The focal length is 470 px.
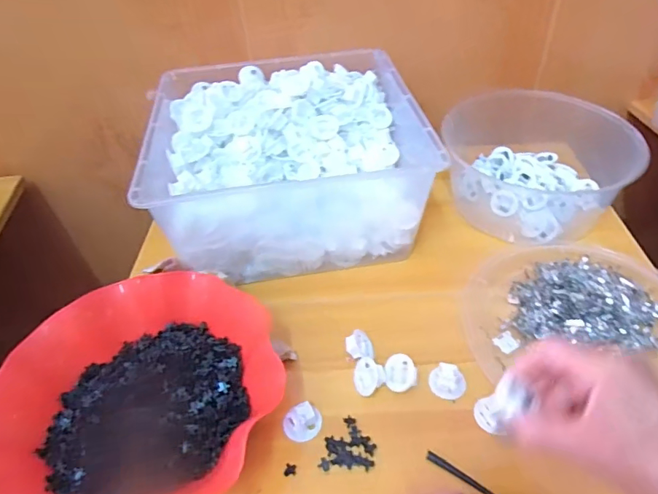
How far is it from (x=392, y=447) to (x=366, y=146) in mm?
336

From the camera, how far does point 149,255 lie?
55.7 cm

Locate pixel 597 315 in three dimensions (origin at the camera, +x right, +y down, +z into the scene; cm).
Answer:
(26.1, 6.7, 44.9)

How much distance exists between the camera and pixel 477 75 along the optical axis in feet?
2.310

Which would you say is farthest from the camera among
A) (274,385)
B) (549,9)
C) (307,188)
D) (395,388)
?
(549,9)

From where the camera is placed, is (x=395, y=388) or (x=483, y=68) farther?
(x=483, y=68)

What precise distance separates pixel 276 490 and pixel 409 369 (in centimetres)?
14.6

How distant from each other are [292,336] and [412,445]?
149mm

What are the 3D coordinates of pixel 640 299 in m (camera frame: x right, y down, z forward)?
(0.315, 0.053, 0.463)

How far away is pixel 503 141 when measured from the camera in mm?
807

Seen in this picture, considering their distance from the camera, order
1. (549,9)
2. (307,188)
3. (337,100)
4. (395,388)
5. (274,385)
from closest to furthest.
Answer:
(274,385) → (395,388) → (307,188) → (337,100) → (549,9)

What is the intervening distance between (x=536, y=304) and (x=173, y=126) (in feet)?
1.448

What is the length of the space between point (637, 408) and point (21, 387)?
17.05 inches

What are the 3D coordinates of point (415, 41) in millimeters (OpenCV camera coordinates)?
(124, -293, 656)

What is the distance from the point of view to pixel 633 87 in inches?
27.98

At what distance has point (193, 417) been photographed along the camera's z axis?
0.399 meters

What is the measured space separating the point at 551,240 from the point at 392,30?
1.158 ft

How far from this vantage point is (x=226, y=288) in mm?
434

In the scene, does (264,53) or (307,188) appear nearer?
(307,188)

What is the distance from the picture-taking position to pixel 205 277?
444mm

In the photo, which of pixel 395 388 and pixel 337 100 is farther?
pixel 337 100

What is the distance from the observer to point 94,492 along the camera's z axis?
358 millimetres

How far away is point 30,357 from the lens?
39.8cm
